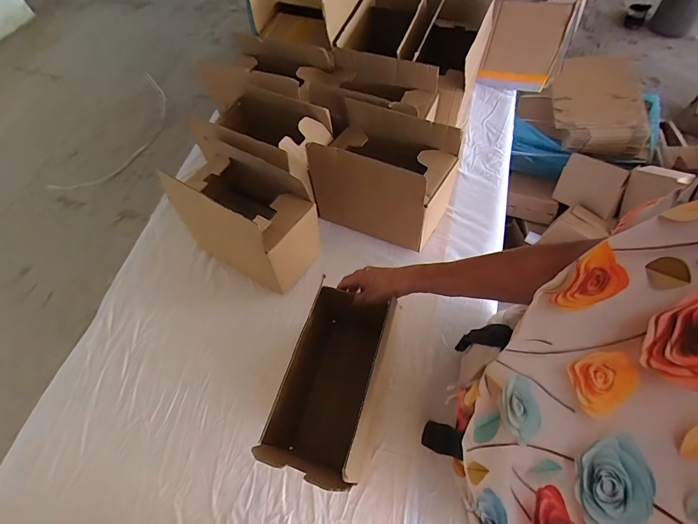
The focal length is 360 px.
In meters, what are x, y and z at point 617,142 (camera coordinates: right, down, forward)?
(0.856, -0.381, 1.155)

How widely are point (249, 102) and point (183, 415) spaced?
23.81 inches

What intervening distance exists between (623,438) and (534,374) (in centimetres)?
7.0

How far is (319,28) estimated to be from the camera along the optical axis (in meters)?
0.771

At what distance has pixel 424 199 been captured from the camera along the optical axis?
0.620m

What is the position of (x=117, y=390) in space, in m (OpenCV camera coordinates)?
(-0.417, 0.231, 0.655)

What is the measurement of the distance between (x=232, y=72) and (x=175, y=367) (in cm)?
60.7

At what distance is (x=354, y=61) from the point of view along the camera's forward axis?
78.0 cm

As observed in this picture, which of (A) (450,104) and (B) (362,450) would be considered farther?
(A) (450,104)

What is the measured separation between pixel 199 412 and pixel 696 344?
0.675 metres

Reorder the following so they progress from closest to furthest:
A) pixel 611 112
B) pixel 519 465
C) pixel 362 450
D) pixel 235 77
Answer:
1. pixel 519 465
2. pixel 362 450
3. pixel 235 77
4. pixel 611 112

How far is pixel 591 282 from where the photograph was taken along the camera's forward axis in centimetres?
27.4

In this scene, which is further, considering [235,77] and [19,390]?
[19,390]

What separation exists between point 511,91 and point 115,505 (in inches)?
50.94

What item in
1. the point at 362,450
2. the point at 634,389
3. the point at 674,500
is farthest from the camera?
the point at 362,450

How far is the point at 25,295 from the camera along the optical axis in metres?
1.613

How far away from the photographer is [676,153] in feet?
4.053

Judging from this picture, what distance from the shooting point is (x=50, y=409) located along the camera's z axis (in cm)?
64.2

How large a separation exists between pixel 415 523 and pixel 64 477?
0.571 metres

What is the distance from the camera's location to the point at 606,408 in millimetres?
201

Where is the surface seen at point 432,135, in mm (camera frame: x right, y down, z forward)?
(148, -225, 647)

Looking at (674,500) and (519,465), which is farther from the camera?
(519,465)

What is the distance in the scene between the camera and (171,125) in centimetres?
204.2
